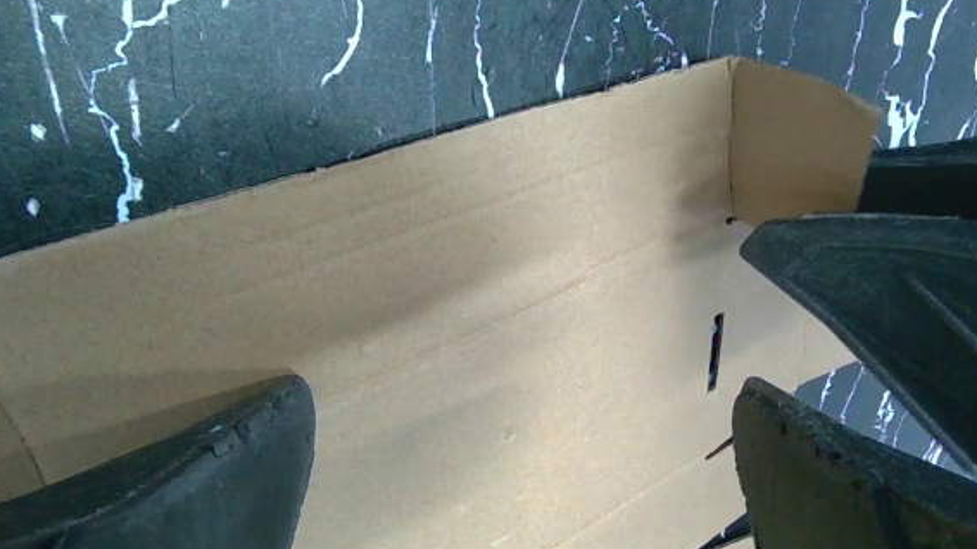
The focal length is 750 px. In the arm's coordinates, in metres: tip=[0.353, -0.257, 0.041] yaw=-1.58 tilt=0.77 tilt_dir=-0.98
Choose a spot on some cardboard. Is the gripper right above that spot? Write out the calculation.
Cardboard: at (491, 275)
Where the gripper would land: (445, 334)
Gap right in the picture ≈ 0.013 m
Gap up in the picture ≈ 0.011 m
Picture right, in the arm's axes = (cos(yaw), sin(yaw)) = (cos(-1.58), sin(-1.58)) = (-0.009, -1.000)
Picture up, in the arm's axes = (-sin(yaw), cos(yaw)) = (1.000, -0.009)
Move = gap right × picture right + gap up × picture up = 0.013 × (-0.009, -1.000) + 0.011 × (1.000, -0.009) = (0.011, -0.013) m
Target = tip + move = (0.353, -0.257) + (0.011, -0.013) = (0.364, -0.270) m
Length of the move = √(0.011² + (-0.013)²) = 0.017 m
Lined up (within 0.02 m)? 0.017 < 0.02, so yes
